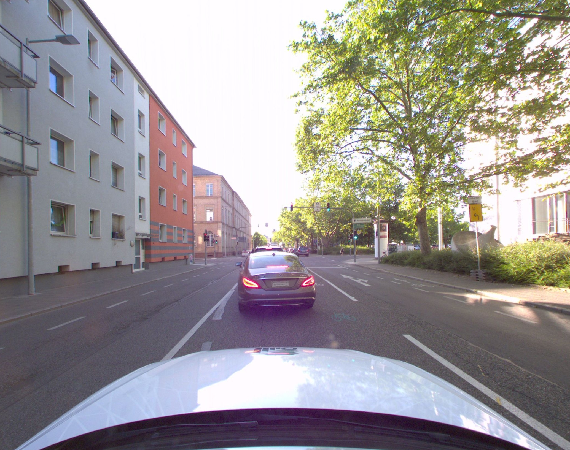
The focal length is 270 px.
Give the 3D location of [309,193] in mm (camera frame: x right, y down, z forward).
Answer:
(4394, -5674, 51132)

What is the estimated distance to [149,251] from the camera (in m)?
17.8

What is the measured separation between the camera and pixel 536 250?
9840 millimetres

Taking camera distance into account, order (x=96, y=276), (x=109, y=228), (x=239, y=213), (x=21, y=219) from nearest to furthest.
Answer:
(x=21, y=219) → (x=96, y=276) → (x=109, y=228) → (x=239, y=213)

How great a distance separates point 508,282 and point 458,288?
6.18ft

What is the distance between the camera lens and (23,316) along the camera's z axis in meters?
6.14

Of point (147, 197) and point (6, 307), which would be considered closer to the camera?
point (6, 307)

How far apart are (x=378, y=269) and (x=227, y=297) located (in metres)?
12.6

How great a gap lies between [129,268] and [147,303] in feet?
29.8

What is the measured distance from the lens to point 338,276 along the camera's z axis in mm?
14290

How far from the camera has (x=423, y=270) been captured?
16.0 metres

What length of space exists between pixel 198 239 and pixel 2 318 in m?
39.0

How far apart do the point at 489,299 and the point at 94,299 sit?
483 inches

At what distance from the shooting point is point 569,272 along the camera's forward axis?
838 cm

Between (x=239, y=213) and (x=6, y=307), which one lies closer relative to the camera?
(x=6, y=307)

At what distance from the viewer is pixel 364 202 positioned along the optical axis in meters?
49.0

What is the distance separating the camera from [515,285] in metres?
9.73

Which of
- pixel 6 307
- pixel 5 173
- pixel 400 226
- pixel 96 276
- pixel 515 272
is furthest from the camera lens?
pixel 400 226

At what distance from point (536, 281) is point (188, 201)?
82.3 feet

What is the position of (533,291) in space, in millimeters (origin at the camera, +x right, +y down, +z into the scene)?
(7584, 2045, 8494)

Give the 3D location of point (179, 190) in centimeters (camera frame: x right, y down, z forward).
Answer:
(-954, -296, 2370)

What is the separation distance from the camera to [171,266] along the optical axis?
21429mm

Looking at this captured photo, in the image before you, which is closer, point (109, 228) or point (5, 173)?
point (5, 173)
